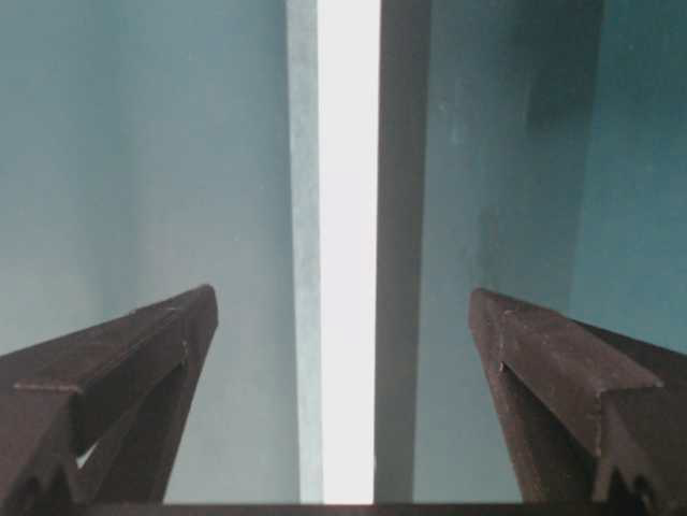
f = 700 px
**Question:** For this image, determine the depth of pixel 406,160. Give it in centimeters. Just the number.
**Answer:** 21.9

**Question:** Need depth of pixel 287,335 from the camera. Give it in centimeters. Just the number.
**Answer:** 24.3

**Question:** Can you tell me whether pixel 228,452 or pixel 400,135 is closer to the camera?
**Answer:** pixel 400,135

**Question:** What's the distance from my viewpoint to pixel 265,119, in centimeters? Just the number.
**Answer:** 21.8

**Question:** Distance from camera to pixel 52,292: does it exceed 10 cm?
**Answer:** Yep.

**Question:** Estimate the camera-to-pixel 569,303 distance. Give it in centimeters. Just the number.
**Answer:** 23.2

